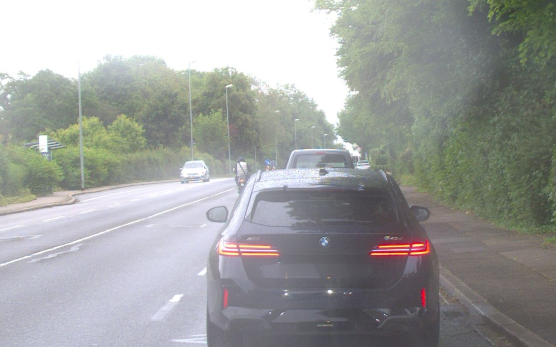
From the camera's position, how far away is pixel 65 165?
7538cm

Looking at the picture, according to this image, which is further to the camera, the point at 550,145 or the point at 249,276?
the point at 550,145

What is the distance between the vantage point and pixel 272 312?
1072 centimetres

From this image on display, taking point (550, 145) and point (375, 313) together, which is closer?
point (375, 313)

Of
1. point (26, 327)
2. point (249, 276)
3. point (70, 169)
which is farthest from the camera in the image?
point (70, 169)

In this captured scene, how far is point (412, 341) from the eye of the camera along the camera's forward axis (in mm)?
10691

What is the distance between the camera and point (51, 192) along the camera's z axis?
68576 millimetres

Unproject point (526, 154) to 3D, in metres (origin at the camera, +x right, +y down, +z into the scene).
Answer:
(4.55, -0.35, 26.82)

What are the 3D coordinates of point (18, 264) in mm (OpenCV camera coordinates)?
(-3989, 1387, 22634)

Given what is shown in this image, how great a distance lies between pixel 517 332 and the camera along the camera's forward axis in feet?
42.4

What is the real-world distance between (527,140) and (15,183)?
1525 inches

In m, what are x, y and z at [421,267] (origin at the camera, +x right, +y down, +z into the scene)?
(1.05, 0.69, 10.76)

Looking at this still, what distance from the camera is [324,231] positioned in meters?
10.8

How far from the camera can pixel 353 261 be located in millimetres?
10707

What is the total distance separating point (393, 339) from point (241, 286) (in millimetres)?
1179

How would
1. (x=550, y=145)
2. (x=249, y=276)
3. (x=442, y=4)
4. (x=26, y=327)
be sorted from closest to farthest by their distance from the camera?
(x=249, y=276) < (x=26, y=327) < (x=550, y=145) < (x=442, y=4)

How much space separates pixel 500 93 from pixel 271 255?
18.8 m

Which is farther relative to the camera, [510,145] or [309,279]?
[510,145]

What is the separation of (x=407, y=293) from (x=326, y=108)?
1480 millimetres

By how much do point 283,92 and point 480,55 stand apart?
19.4 meters

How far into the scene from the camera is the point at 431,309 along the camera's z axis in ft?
35.2

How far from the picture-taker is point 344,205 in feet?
35.2

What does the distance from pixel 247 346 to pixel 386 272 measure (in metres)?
1.16
